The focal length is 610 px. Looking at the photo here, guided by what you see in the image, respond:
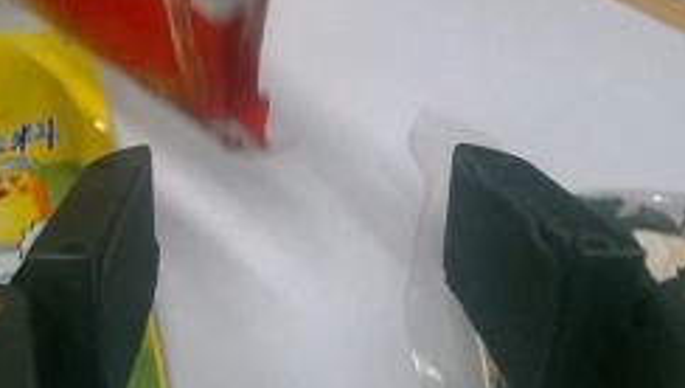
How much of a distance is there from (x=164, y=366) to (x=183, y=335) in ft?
0.044

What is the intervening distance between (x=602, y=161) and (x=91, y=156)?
0.226m

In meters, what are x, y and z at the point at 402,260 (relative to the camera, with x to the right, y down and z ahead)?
(0.022, 0.024, 0.239)

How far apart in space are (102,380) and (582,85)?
320 millimetres

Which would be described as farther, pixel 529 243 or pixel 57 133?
pixel 57 133

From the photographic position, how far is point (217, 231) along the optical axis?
0.231 metres

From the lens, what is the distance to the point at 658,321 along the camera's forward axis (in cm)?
7.2

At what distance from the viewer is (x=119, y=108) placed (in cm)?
26.5

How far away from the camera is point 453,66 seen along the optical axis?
331mm

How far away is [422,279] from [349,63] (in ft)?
0.430

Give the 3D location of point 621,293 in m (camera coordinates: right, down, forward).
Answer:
(0.031, 0.011, 0.076)

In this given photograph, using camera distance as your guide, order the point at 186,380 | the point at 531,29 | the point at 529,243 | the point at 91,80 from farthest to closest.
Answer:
the point at 531,29
the point at 91,80
the point at 186,380
the point at 529,243

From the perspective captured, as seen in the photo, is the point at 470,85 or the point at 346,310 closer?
the point at 346,310

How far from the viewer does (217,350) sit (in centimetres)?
20.0

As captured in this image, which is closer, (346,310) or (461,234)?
(461,234)

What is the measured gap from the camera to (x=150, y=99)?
10.72 inches

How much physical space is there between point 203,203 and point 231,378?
0.072m

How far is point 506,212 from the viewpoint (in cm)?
8.8

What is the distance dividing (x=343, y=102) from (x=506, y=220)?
21.4cm

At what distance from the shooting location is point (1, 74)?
247mm

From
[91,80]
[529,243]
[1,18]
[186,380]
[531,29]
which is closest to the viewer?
[529,243]

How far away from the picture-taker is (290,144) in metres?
0.269

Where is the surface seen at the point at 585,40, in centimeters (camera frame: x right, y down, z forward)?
(13.8, -8.9, 36.9)
